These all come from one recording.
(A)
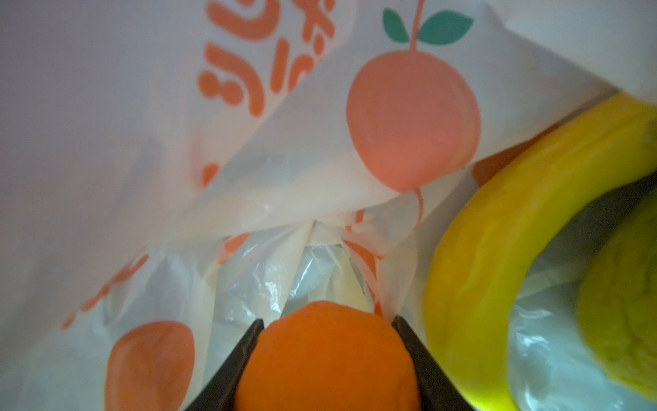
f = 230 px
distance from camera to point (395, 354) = 7 cm
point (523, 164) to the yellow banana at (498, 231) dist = 3 cm
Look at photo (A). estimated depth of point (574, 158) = 9 cm
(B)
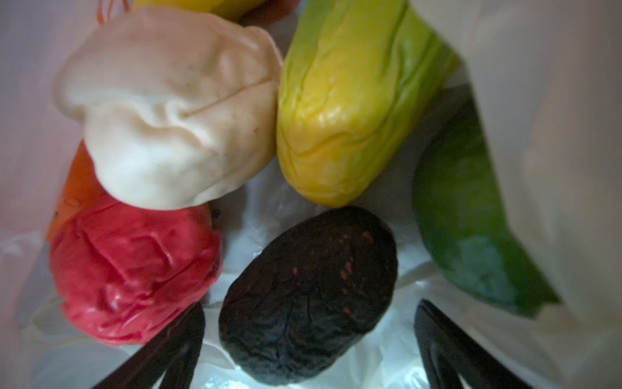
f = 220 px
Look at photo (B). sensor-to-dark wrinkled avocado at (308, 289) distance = 8 cm
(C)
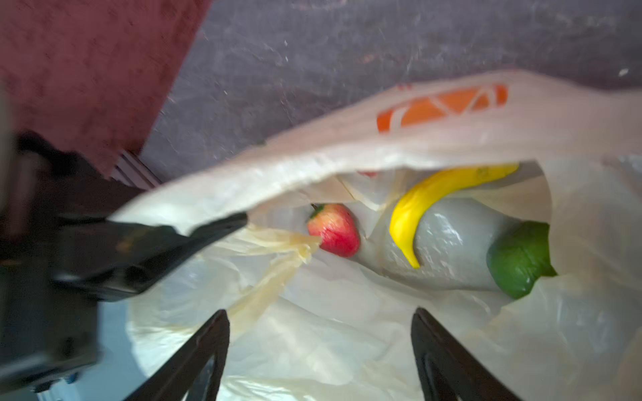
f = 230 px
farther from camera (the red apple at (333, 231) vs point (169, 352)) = the red apple at (333, 231)
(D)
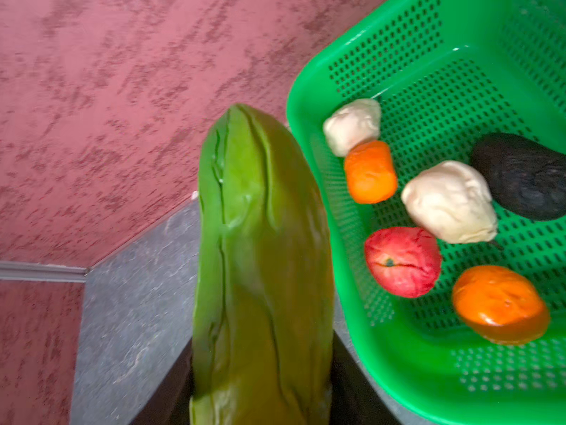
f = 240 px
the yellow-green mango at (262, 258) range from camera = 7 cm
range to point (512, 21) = 27 cm
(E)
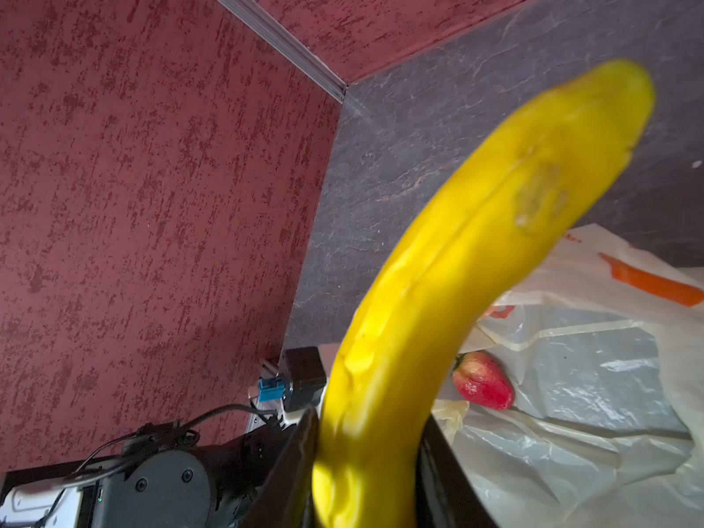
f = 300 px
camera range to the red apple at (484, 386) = 35 cm
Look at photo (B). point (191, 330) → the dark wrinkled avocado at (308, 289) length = 5 cm
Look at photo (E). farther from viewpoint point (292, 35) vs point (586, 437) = point (292, 35)
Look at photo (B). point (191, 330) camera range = 8 cm
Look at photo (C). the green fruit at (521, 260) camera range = 21 cm
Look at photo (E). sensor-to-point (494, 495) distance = 33 cm
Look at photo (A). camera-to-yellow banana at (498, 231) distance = 9 cm
